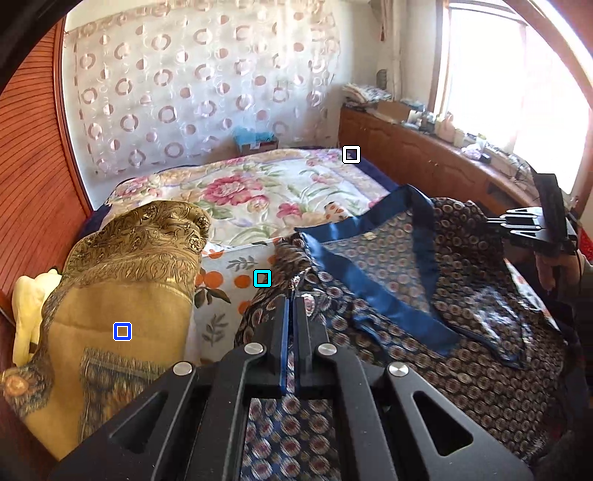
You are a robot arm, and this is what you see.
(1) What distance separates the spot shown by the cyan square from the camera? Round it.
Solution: Around 0.3m.
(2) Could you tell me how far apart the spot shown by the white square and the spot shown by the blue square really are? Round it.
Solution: Around 1.7m.
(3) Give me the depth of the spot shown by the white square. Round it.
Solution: Around 1.5m.
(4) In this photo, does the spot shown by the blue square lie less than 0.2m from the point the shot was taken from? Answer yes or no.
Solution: Yes.
